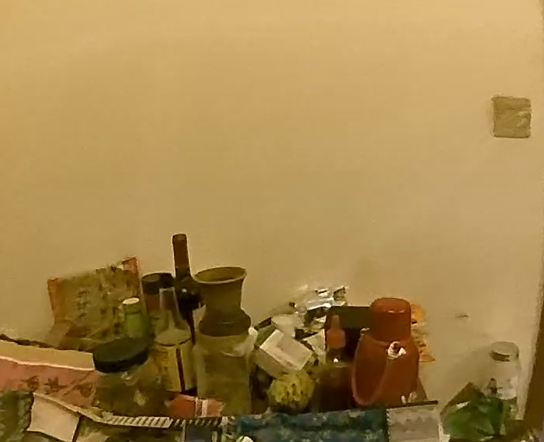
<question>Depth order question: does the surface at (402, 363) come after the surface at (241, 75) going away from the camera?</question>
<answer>no</answer>
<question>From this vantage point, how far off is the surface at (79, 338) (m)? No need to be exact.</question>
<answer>0.90 metres</answer>
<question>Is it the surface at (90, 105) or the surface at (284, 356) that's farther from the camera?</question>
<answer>the surface at (90, 105)</answer>
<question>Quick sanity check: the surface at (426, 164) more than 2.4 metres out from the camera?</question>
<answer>no</answer>
